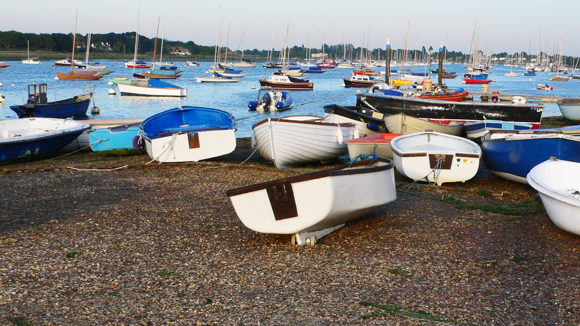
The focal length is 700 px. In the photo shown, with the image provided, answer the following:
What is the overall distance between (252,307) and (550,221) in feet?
18.8

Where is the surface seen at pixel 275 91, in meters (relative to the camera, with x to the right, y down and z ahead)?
(-0.79, -4.82, 48.00)

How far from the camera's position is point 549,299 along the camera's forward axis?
7110 millimetres

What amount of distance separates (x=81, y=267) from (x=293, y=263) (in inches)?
93.3

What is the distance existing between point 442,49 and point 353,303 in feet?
120

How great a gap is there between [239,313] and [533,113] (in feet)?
61.4

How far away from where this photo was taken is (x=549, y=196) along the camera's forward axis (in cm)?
924

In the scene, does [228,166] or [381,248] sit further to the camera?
[228,166]

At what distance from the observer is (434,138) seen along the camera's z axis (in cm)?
1499

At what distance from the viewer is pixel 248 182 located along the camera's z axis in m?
14.9

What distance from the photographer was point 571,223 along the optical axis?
896 cm

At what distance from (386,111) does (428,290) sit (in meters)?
17.2

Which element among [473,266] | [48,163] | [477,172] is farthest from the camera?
[48,163]

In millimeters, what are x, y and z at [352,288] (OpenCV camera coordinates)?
(698, 1381, 7734)

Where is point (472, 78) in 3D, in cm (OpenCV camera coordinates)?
(2035, -951, 7590)

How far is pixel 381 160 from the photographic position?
10441mm

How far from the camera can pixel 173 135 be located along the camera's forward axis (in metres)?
17.5

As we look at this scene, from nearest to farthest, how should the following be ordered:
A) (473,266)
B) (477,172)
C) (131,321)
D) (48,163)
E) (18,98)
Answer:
(131,321), (473,266), (477,172), (48,163), (18,98)

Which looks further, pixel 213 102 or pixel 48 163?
pixel 213 102

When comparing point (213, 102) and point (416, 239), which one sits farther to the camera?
point (213, 102)

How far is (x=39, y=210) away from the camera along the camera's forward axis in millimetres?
11885

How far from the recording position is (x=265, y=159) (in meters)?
18.1

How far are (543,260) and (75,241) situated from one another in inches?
239
